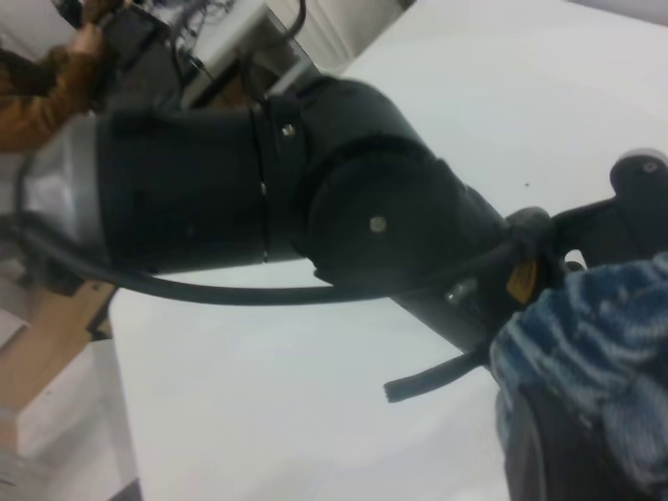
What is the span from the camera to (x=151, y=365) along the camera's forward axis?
0.755 metres

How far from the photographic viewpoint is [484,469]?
0.418 m

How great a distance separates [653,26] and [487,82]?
0.521 feet

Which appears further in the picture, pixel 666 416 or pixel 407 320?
pixel 407 320

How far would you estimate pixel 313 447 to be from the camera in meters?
0.522

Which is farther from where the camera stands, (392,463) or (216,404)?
(216,404)

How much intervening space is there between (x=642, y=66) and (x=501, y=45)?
17.4 cm

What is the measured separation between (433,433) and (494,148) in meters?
0.281

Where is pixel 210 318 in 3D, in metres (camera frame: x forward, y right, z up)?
(0.733, -0.136, -0.073)

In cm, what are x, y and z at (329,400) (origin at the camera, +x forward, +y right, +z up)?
(54.1, 0.1, -12.3)

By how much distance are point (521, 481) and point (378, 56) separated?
0.789 meters

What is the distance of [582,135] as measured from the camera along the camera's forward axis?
543 millimetres

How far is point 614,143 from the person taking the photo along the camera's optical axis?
517 mm

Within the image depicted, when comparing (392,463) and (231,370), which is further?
(231,370)

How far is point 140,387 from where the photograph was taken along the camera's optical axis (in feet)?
2.439

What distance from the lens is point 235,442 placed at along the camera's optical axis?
589 millimetres

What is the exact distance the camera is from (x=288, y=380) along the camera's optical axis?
0.590 m

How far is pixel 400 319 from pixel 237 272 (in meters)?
0.256

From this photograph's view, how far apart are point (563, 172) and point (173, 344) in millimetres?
469

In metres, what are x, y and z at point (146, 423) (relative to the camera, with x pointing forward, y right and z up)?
(0.696, -0.198, -0.182)

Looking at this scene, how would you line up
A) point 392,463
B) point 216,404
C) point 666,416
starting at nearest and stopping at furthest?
point 666,416 < point 392,463 < point 216,404

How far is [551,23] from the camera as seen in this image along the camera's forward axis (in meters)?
0.650

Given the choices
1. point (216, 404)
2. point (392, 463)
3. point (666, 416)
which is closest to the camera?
point (666, 416)
